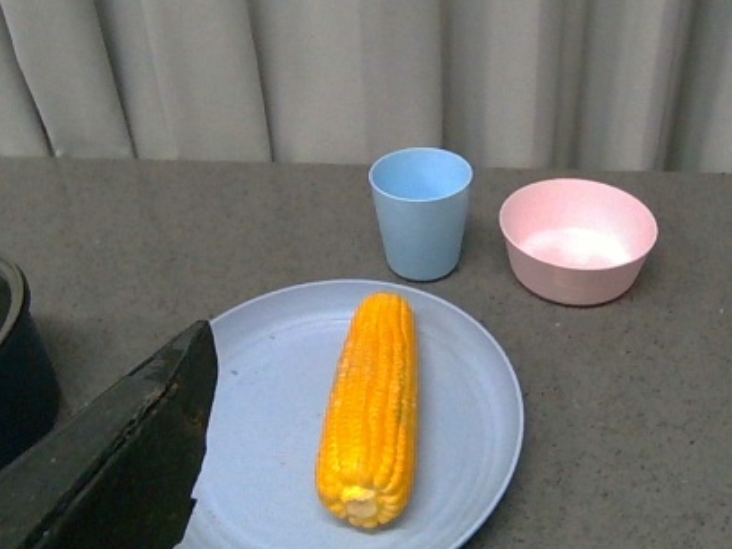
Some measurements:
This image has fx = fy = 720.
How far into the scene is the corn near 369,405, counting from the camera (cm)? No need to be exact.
About 39cm.
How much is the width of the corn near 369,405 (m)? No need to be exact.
About 0.05m.
